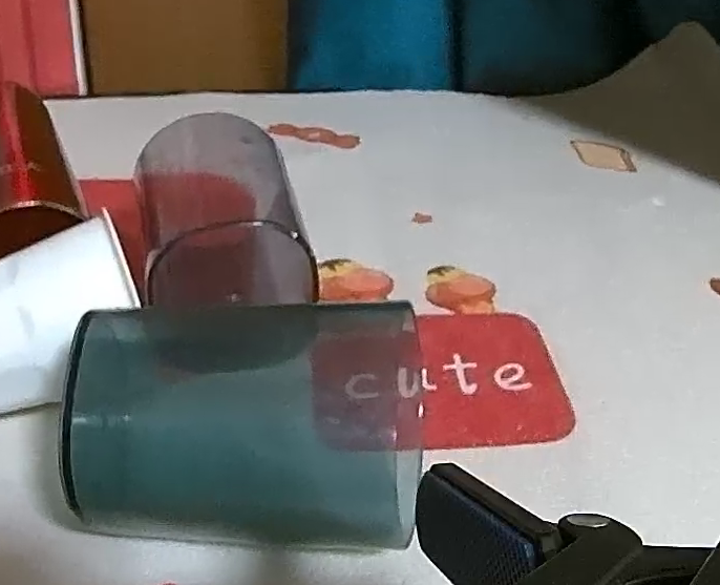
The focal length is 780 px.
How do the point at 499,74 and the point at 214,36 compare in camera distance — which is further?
the point at 214,36

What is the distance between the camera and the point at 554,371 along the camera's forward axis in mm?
302

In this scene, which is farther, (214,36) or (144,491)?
(214,36)

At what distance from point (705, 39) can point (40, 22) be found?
2.043ft

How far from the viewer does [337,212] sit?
15.83 inches

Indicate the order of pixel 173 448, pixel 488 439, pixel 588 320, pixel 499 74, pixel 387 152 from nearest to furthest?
pixel 173 448
pixel 488 439
pixel 588 320
pixel 387 152
pixel 499 74

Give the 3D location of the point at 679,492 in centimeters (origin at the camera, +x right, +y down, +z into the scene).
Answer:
(11.4, 6.7, 25.0)

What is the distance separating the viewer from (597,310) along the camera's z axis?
0.341 metres

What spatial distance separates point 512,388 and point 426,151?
8.76 inches

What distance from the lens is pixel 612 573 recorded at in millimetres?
83

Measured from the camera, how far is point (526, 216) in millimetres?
412

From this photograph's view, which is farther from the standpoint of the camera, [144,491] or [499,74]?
[499,74]

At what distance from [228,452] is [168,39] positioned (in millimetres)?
569

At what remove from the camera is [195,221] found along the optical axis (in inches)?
10.82

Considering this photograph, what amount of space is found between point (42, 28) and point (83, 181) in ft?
1.320

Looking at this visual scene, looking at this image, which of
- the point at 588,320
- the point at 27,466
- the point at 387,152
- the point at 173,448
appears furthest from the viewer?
the point at 387,152

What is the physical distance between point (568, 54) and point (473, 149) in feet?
0.486

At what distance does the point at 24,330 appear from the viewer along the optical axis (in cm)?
23.3

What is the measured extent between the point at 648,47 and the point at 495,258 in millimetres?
300

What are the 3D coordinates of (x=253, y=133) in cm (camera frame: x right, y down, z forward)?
(-4.5, -6.8, 33.0)

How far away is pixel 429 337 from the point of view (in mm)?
316

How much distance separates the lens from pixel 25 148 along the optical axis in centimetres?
32.1

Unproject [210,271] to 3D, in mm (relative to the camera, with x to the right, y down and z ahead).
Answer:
(-50, -7, 258)
